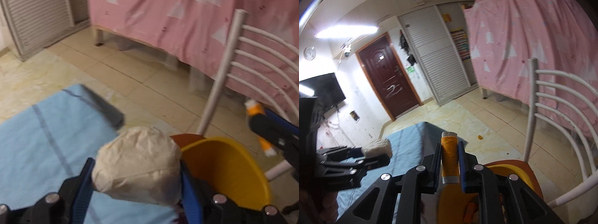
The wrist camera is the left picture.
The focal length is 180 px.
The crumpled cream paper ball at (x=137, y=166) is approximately 0.054 m in width.
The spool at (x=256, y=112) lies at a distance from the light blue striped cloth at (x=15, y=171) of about 0.287 m.
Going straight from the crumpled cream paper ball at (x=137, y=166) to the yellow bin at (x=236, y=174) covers 0.345 m.
